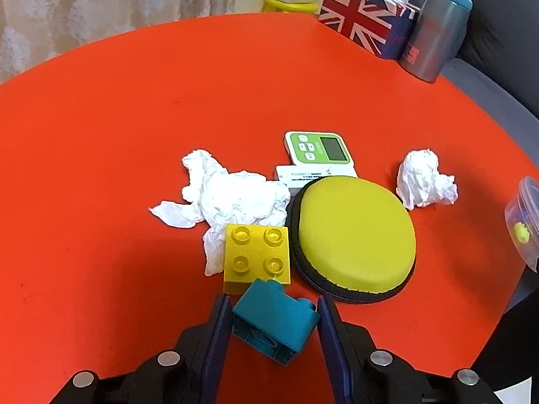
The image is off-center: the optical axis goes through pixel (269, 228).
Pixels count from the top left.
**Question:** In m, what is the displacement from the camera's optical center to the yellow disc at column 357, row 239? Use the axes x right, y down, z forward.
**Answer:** (0.042, 0.003, 0.145)

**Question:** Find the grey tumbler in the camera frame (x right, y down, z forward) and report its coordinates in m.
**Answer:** (0.230, -0.279, 0.290)

